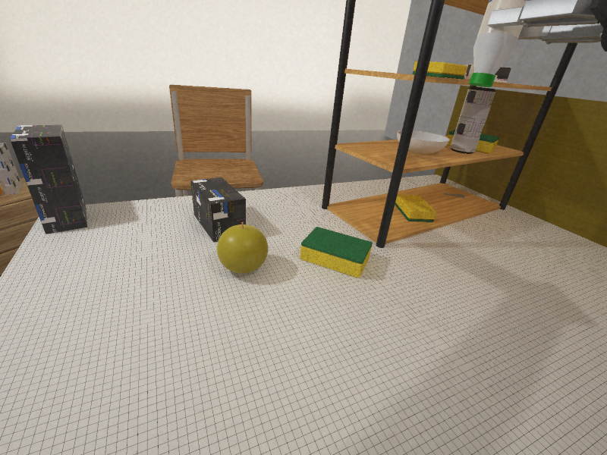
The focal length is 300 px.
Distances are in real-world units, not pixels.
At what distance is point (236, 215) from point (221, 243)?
0.116 meters

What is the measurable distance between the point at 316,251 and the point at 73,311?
0.346 metres

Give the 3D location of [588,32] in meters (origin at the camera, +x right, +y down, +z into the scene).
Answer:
(0.328, -0.225, 0.348)

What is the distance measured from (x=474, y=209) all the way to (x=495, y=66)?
45.2 cm

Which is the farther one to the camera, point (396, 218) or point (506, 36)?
point (396, 218)

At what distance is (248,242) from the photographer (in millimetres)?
447

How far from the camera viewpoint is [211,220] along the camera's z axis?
1.767ft

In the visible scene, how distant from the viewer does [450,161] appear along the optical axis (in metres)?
0.602

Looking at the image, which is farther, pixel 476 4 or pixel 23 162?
pixel 476 4

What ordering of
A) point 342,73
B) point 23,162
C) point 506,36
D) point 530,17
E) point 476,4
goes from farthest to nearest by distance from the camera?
1. point 476,4
2. point 342,73
3. point 23,162
4. point 506,36
5. point 530,17

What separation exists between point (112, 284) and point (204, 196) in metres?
0.201

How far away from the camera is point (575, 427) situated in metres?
0.308

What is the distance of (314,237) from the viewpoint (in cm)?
53.3

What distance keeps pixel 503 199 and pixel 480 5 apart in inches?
17.91

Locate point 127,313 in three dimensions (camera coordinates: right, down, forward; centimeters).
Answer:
(-22.9, 11.2, 39.2)

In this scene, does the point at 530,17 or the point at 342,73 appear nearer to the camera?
the point at 530,17

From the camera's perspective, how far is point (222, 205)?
534 mm

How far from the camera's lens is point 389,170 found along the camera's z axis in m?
0.538

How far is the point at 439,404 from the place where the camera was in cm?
31.7

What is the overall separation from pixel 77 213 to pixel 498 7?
0.722 meters

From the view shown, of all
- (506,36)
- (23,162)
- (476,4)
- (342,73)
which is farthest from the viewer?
(476,4)

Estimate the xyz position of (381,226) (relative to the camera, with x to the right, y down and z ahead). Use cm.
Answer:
(14.7, -0.2, 57.1)

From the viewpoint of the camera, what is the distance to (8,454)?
250 millimetres
